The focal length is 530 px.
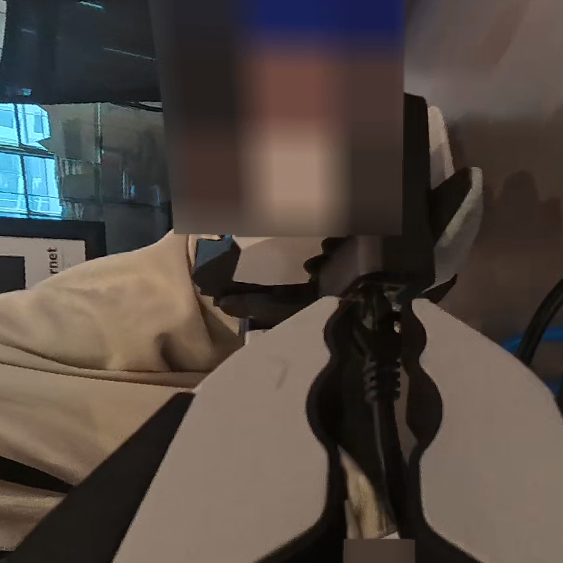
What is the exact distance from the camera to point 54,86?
1.305 meters

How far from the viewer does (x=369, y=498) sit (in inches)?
14.04

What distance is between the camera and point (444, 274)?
0.170m

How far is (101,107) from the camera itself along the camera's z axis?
4.834m

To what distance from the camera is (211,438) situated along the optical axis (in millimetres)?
86

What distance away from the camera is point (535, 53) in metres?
0.229

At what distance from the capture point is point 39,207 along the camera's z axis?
16.290 feet

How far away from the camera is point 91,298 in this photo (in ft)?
1.636
